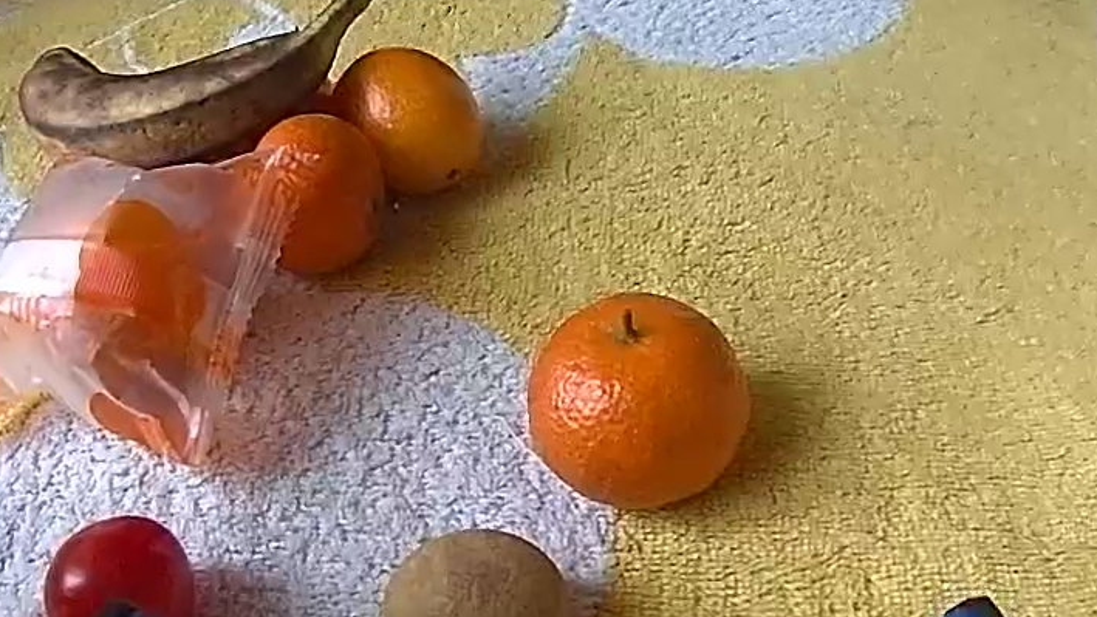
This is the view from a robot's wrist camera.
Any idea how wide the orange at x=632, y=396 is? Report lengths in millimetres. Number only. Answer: 39
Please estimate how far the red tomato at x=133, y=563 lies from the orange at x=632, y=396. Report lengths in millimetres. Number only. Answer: 91
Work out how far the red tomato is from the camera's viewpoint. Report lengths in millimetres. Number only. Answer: 151
